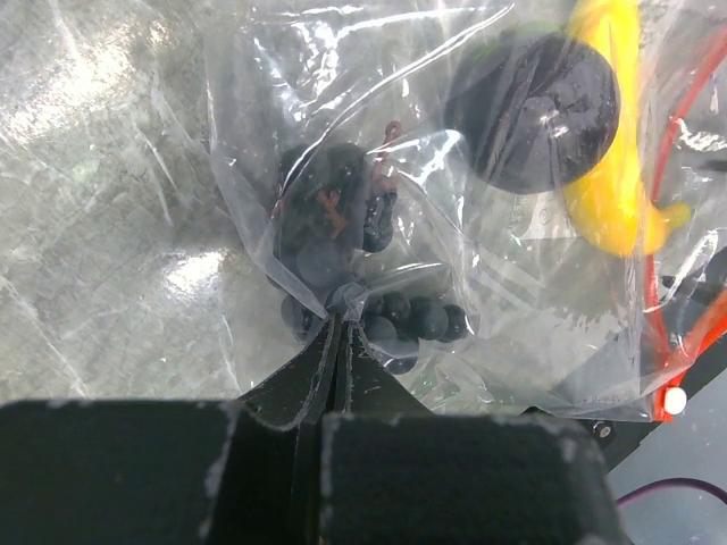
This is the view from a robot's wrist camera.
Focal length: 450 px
Quick one: point 108,355 nearer the lens than point 680,443? True or false?
True

Quick one: point 500,365 nearer the lens than the zip-top bag seen at 284,148? True or false?
False

Quick one: point 157,36 nearer the lens than point 679,102? True or false?
True

Report the depth value at point 408,108.
20.3cm

I'd like to know the distance between point 108,355 and the zip-top bag seen at 284,148.
12.2cm

